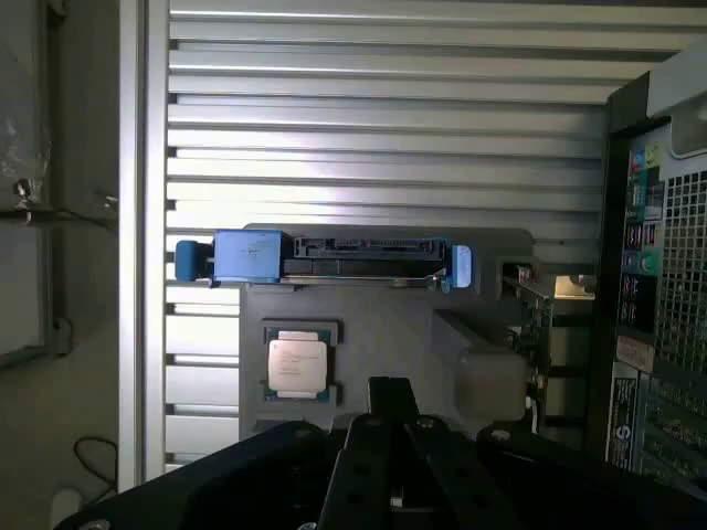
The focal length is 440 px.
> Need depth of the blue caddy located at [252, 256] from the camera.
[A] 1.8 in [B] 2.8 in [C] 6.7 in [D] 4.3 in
C
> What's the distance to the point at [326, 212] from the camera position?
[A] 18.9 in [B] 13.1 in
B
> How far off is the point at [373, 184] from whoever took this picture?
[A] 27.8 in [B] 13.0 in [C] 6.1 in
B
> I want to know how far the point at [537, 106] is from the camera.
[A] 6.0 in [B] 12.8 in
B
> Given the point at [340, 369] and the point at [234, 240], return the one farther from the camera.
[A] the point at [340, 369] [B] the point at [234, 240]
A
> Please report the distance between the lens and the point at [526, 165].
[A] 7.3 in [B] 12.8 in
B
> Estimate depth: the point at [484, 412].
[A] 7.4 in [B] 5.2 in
A
